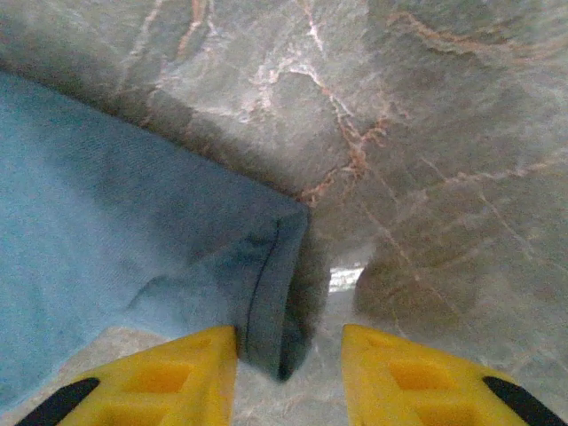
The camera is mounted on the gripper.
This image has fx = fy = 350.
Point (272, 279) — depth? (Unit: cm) 8.9 cm
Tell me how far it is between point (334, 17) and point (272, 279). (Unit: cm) 6.1 cm
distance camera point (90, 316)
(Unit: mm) 121 mm
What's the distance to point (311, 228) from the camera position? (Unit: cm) 8.9 cm
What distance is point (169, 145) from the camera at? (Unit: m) 0.085 m
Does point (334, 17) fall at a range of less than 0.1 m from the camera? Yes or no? yes
